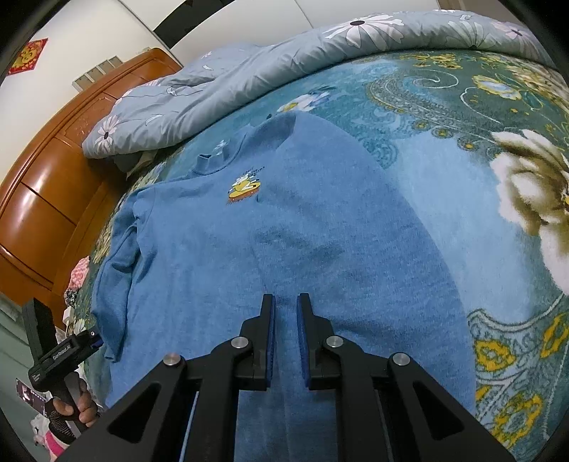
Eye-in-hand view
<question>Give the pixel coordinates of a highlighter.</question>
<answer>This photo doesn't show any highlighter.</answer>
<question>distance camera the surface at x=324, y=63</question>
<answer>The depth of the surface at x=324, y=63 is 0.345 m.</answer>
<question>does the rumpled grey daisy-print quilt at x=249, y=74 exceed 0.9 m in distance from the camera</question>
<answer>Nope</answer>
